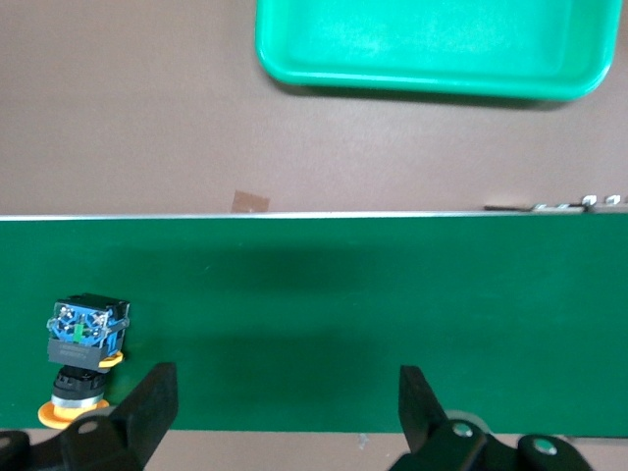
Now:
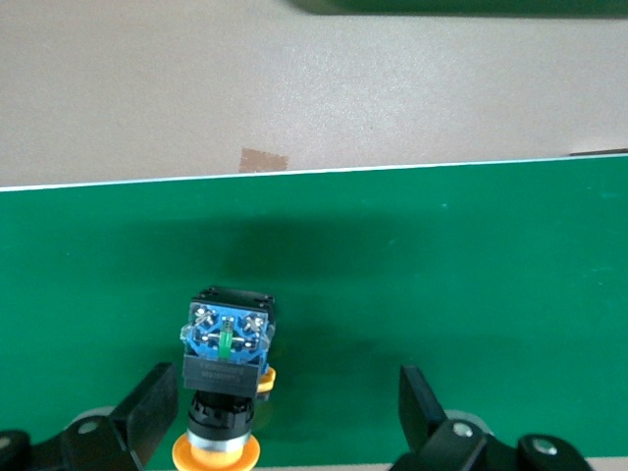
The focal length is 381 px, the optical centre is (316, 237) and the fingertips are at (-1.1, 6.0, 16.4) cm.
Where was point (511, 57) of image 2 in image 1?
[440, 132]
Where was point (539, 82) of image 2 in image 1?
[461, 152]
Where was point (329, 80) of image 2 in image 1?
[302, 143]
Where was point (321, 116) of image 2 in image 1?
[295, 169]
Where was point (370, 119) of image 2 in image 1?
[332, 173]
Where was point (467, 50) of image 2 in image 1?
[407, 125]
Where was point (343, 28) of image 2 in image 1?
[314, 106]
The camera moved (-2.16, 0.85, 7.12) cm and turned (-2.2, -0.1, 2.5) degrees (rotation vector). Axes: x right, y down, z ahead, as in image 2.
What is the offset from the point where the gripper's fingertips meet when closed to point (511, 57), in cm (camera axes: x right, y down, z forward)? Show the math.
Match in image 1: (440, 132)
Lens distortion: small
With the camera's turn undone = (440, 132) rotated by (2.2, 0.1, -2.5) degrees = (437, 111)
Disparity in x = 437 - 511 = -74 px
Pixels from centre = 437 - 316 = 121 px
Depth = (focal length × move right - pixels from centre × move ahead) / disparity = (381 × (-2.16) - 121 × 7.12) / (-74) = (-822.96 - 861.52) / (-74) = -1684.48 / (-74) = 22.8 cm
Right of the camera ≈ 11.9 cm
Down from the camera ≈ -10.9 cm
From the fingertips = (right, down, depth) - fingertips = (11.9, -10.9, 22.8) - (-1.1, 6.0, 16.4) = (13.0, -16.9, 6.4) cm
Between the fingers? no
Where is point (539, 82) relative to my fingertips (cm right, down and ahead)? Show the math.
Match in image 1: (461, 152)
Lens distortion: small
With the camera's turn undone = (461, 152) rotated by (2.2, 0.1, -2.5) degrees = (459, 130)
Disparity in x = 459 - 539 = -80 px
Pixels from centre = 459 - 316 = 143 px
Depth = (focal length × move right - pixels from centre × move ahead) / disparity = (381 × (-2.16) - 143 × 7.12) / (-80) = (-822.96 - 1018.16) / (-80) = -1841.12 / (-80) = 23.0 cm
Right of the camera = (x - centre x) × depth / focal length = (539 - 316) × 23.0 / 381 = 13.5 cm
Down from the camera = (y - centre y) × depth / focal length = (82 - 237) × 23.0 / 381 = -9.4 cm
From the fingertips = (right, down, depth) - fingertips = (13.5, -9.4, 23.0) - (-1.1, 6.0, 16.4) = (14.6, -15.4, 6.6) cm
Between the fingers? no
